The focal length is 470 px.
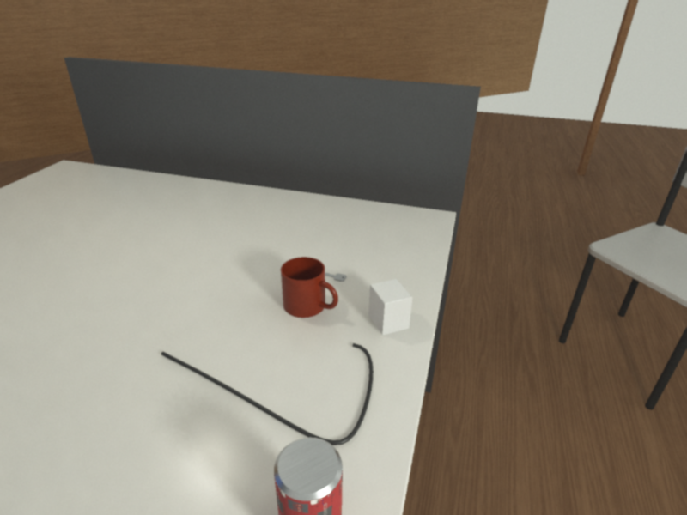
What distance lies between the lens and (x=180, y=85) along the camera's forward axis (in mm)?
1342

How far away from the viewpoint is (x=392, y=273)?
3.082ft

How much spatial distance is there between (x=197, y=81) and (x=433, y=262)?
0.861 metres

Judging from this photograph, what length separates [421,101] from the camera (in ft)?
3.874

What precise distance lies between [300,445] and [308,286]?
13.74 inches

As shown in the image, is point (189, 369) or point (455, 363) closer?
point (189, 369)

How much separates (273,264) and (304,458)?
0.550 metres

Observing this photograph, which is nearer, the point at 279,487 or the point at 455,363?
the point at 279,487

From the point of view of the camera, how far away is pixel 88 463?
57.8 centimetres

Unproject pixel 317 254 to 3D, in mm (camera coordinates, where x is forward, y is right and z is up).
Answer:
(996, -56, 6)

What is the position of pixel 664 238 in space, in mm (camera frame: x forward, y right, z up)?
(1755, 1207, 73)

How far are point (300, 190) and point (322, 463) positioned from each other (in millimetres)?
1051

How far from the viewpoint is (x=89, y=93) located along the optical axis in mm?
1442

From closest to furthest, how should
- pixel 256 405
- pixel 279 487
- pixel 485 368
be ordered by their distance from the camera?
pixel 279 487, pixel 256 405, pixel 485 368

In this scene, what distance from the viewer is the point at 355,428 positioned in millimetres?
618

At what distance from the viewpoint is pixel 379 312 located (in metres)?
0.777

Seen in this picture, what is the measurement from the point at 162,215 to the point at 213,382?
1.931 feet

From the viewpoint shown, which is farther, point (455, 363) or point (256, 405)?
point (455, 363)

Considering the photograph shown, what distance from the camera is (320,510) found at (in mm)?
434

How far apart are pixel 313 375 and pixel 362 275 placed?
0.915 feet

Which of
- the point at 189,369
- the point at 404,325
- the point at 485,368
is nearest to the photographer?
the point at 189,369

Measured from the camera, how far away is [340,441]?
1.974ft

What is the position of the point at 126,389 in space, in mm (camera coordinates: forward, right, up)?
(678, -316, -192)
